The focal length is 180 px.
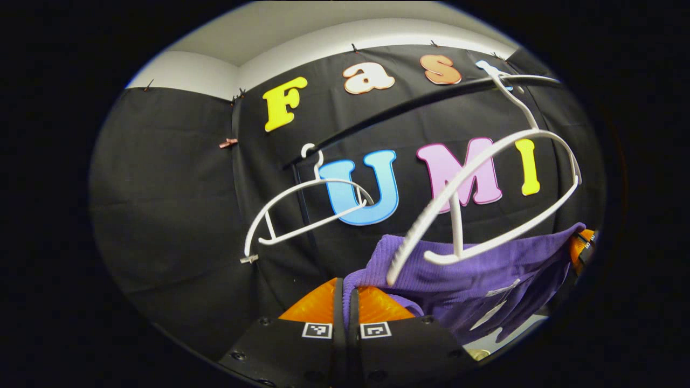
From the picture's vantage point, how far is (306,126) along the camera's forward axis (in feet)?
2.27

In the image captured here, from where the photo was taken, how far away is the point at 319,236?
71.5 cm

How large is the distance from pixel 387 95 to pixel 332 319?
78.6cm

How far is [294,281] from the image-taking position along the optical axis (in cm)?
80.5

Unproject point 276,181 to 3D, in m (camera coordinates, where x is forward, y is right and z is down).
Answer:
(0.754, -0.314, -0.075)

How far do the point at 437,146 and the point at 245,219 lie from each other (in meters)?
0.99

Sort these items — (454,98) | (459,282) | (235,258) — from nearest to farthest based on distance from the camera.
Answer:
(459,282), (454,98), (235,258)

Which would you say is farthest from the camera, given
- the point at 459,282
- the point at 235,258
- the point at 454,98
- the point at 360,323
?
the point at 235,258

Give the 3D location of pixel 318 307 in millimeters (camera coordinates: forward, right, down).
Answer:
(87, -17, 81)

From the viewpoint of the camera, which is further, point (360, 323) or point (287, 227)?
point (287, 227)

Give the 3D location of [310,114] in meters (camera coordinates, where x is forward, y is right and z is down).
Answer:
(0.683, -0.154, -0.416)

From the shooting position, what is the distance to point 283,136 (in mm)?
726

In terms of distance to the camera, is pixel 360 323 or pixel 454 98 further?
pixel 454 98

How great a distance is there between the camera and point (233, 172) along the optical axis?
0.81 metres

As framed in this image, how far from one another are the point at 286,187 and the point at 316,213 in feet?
0.63

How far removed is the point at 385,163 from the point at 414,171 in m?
0.12

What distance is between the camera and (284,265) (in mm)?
807

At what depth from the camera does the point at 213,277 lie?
564mm

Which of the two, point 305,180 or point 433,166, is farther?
point 305,180

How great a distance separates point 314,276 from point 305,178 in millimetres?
547

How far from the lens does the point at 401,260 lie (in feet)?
0.39

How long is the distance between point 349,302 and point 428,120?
0.71 m

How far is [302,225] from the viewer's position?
2.463 ft
